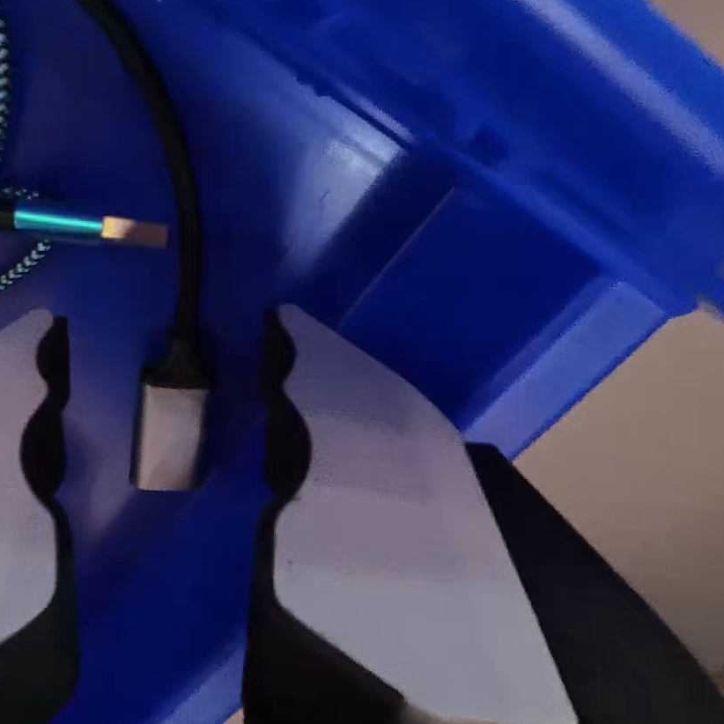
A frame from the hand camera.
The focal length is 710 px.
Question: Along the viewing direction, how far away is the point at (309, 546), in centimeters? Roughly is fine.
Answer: 8 centimeters

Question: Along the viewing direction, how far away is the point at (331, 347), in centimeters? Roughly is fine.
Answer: 12 centimeters

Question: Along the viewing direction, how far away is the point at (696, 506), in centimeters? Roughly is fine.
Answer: 23 centimeters

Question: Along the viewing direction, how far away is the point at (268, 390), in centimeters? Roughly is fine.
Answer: 12 centimeters

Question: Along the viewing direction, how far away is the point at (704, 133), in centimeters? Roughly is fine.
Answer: 5 centimeters

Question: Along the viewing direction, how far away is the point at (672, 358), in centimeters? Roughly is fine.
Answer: 20 centimeters

